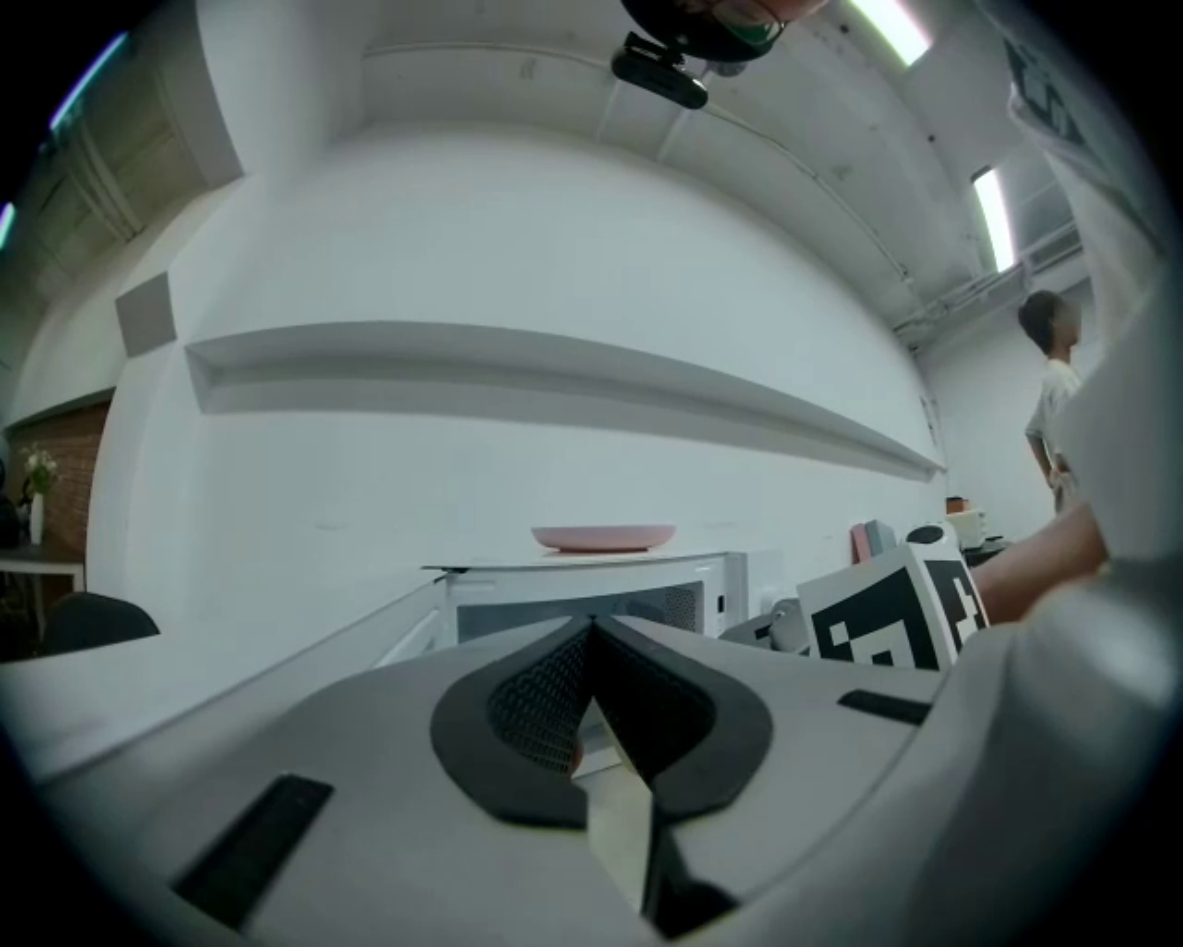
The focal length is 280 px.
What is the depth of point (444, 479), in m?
0.621
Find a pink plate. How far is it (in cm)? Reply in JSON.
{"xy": [561, 537], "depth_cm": 38.7}
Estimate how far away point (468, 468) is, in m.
0.643
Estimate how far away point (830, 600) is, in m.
0.096
